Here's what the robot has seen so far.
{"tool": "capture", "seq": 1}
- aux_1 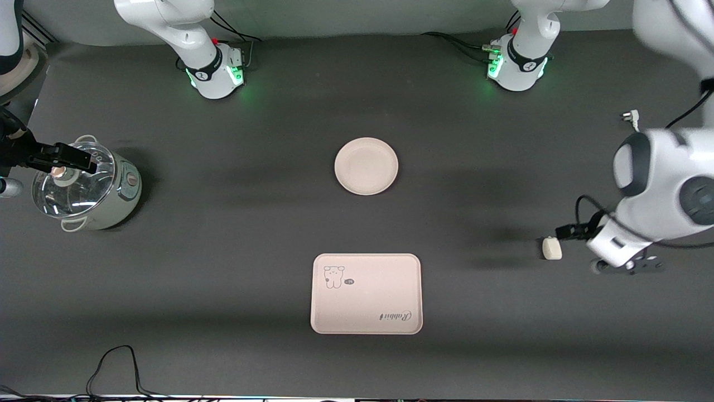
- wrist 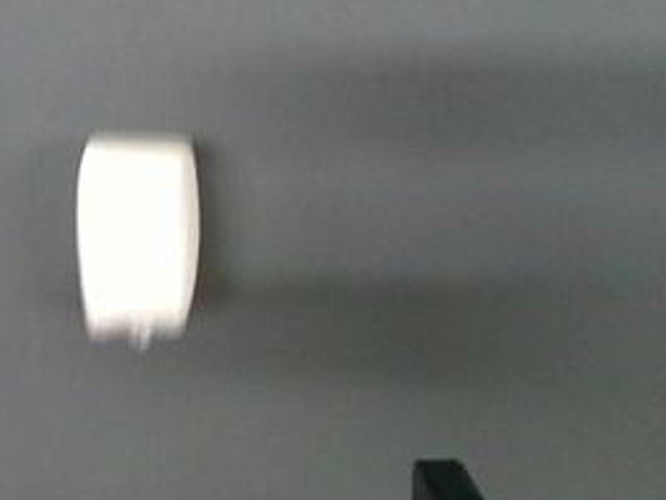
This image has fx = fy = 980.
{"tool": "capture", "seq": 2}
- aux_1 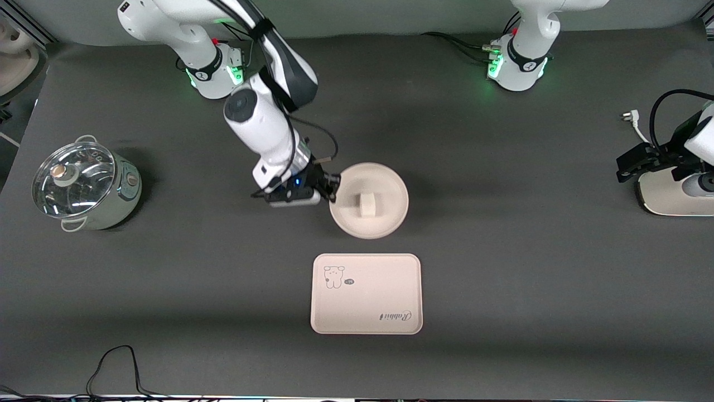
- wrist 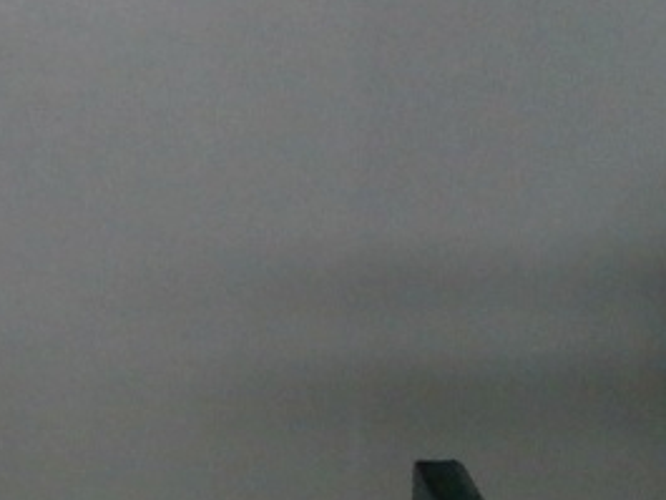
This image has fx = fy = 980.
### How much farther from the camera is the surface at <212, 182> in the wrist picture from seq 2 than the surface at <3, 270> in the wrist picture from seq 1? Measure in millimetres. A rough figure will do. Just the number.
245

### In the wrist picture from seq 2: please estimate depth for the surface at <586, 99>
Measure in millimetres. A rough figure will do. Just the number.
597

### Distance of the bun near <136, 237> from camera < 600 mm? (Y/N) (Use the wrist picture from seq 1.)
Y

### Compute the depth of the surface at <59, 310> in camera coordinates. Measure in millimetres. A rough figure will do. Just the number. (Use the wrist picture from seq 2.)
593

